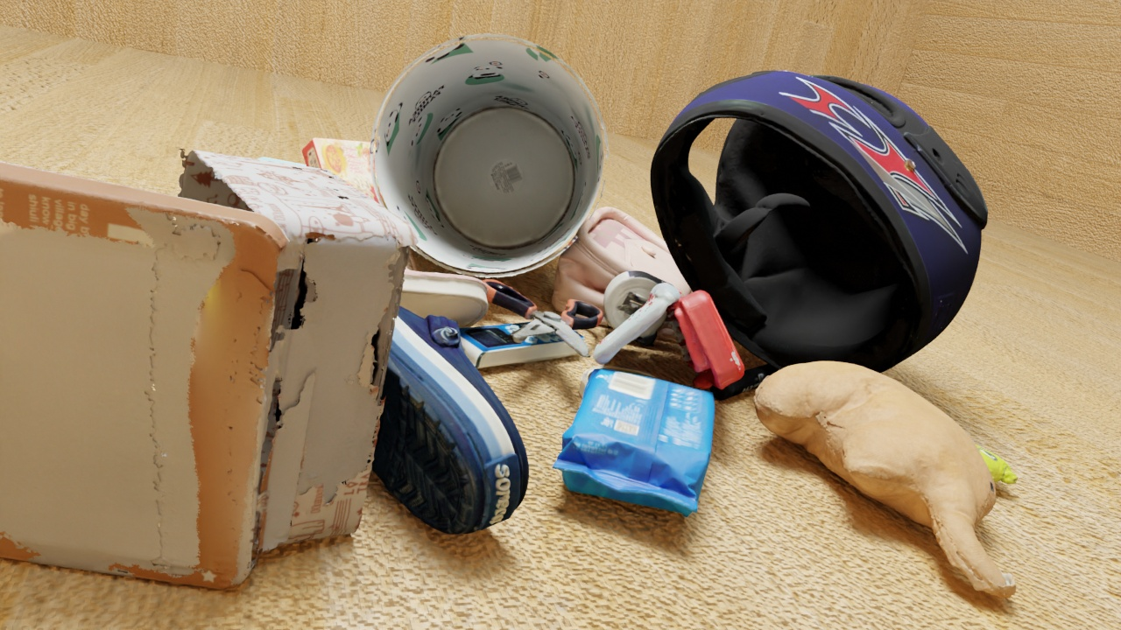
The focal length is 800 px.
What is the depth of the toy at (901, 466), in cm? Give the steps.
Endpoints: (756, 388), (1015, 589)
Actual size ~ 23.5 cm
Size in the image = sqrt((1015 - 756)**2 + (589 - 388)**2) = 328 px
Depth = focal length * actual size / size in the image = 800 * 23.5 / 328 = 57.3 cm
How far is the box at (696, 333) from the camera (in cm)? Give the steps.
Endpoints: (601, 340), (743, 375)
Actual size ~ 12.2 cm
Size in the image = sqrt((743 - 601)**2 + (375 - 340)**2) = 146 px
Depth = focal length * actual size / size in the image = 800 * 12.2 / 146 = 66.8 cm
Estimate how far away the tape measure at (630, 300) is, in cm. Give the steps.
Endpoints: (637, 270), (637, 345)
Actual size ~ 7.3 cm
Size in the image = 345 - 270 = 75 px
Depth = focal length * actual size / size in the image = 800 * 7.3 / 75 = 77.9 cm
